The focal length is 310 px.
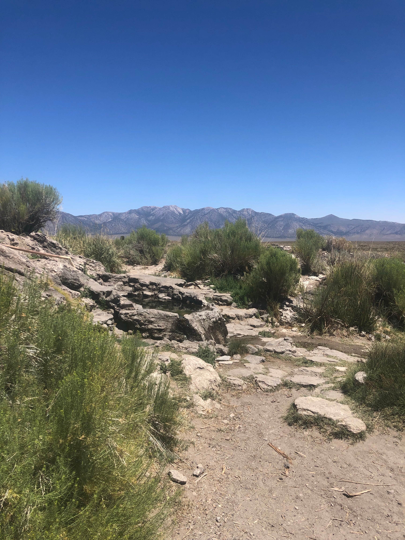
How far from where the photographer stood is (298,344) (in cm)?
666

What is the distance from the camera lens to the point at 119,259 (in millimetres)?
16203

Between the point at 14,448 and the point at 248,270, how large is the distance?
35.6ft

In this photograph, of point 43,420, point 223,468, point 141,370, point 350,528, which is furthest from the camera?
point 141,370

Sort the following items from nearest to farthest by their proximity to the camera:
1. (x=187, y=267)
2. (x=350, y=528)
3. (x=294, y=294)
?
(x=350, y=528)
(x=294, y=294)
(x=187, y=267)

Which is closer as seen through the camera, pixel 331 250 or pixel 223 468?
pixel 223 468

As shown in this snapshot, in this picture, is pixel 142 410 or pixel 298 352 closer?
pixel 142 410

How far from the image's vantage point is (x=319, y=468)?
2.78 metres

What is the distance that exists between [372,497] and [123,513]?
1.97 metres

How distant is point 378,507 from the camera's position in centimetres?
232

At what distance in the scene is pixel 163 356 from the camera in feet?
15.8

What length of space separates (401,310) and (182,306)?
5.76 m

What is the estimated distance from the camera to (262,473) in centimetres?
277

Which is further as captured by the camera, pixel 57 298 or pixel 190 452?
pixel 57 298

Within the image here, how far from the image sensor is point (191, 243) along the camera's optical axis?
50.6 ft

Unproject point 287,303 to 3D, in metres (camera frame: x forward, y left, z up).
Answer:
(9.02, -2.45, -0.95)

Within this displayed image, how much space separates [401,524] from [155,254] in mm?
16684

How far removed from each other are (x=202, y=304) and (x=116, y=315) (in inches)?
102

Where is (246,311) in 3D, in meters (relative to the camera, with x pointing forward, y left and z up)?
(8.88, -1.25, -1.18)

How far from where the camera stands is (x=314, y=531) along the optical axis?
216 centimetres

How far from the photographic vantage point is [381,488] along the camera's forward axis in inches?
98.0

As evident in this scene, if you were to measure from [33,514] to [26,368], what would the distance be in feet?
3.42

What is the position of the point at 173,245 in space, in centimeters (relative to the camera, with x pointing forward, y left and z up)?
(1839, 169, 142)
